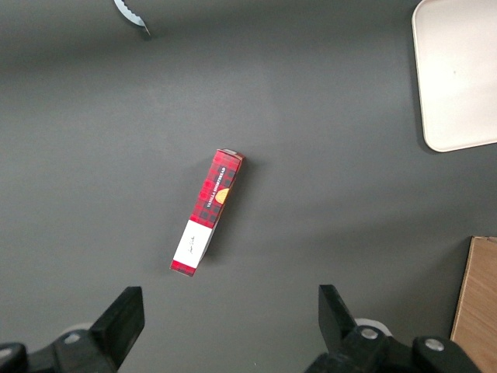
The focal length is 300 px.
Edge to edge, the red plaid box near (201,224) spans 4.3 cm.
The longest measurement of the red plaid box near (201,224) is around 22.3 cm.
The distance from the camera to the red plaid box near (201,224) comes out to 47.9 cm.
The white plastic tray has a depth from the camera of 50.9 cm.
